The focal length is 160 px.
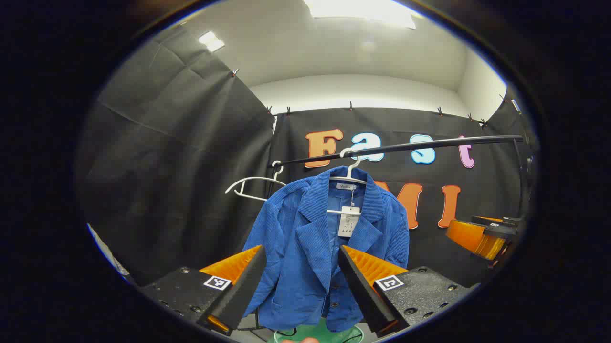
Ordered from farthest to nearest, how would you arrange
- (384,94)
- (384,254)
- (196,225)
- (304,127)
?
(384,94), (304,127), (196,225), (384,254)

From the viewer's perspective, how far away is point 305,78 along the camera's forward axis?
80.39 inches

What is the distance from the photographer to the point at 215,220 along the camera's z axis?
0.704 metres

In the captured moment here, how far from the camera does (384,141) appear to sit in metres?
0.886

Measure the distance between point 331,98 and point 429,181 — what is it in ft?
5.372

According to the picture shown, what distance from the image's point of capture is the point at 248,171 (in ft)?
3.315

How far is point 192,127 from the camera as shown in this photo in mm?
557

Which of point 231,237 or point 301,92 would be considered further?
point 301,92

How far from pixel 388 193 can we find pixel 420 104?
6.139 ft

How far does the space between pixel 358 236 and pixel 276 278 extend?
242 mm

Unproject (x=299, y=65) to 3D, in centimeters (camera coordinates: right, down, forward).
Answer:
(-8.8, -183.5, 177.0)

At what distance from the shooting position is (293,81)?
2100 mm

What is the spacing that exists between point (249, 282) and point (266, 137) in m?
1.245

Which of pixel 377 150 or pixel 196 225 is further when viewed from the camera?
pixel 196 225

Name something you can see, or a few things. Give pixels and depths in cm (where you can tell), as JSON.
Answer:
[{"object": "green hamper", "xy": [329, 335]}, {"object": "rail", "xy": [405, 146], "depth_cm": 28.4}]

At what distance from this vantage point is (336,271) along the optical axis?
0.296 meters

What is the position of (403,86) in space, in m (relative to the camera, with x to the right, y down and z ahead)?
(1.372, -1.364, 1.469)

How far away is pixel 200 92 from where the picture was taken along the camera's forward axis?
54.3 centimetres
